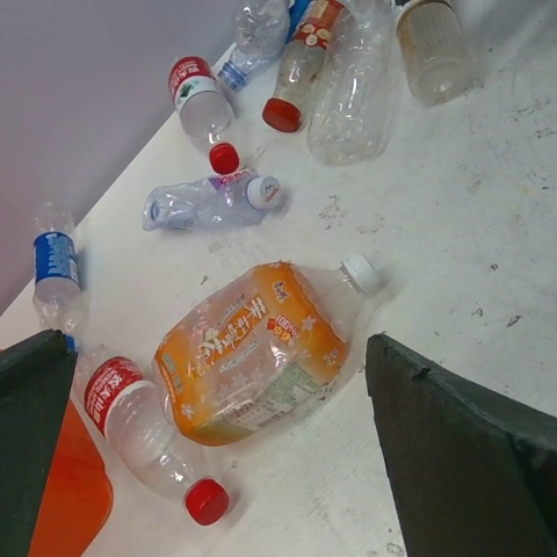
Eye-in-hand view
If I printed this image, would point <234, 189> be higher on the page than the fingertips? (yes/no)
yes

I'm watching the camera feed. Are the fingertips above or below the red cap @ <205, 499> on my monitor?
above

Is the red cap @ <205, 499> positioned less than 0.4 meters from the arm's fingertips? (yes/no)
yes

